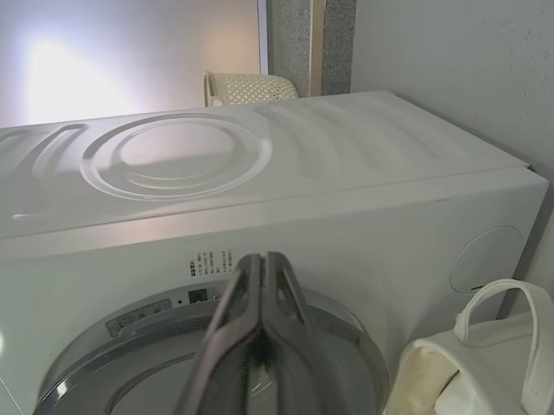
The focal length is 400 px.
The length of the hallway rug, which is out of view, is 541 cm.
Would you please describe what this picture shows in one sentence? A dark gripper is in front of a white front-loading washing machine, with a cream-coloured bag at the lower right and a cream woven-looking basket behind the machine.
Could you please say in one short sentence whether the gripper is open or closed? The gripper is closed.
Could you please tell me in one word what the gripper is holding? Nothing
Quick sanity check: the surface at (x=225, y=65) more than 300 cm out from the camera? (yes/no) no
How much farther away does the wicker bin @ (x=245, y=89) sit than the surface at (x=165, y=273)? 54.4 cm
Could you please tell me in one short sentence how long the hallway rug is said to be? The hallway rug is 541 cm long.
